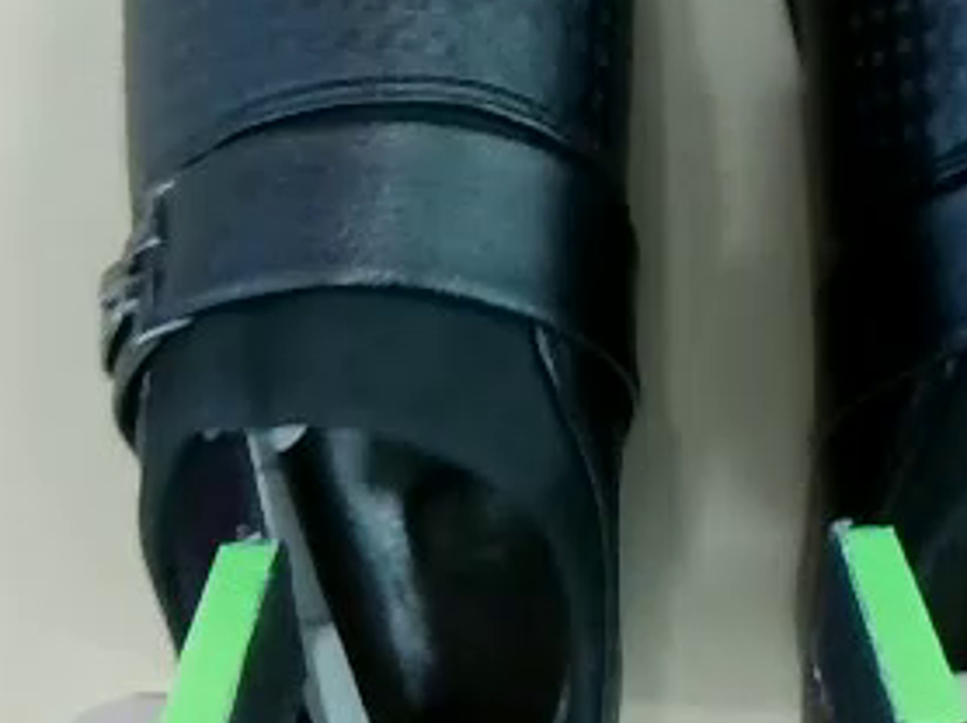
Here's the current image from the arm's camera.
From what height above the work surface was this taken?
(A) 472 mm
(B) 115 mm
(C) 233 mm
C
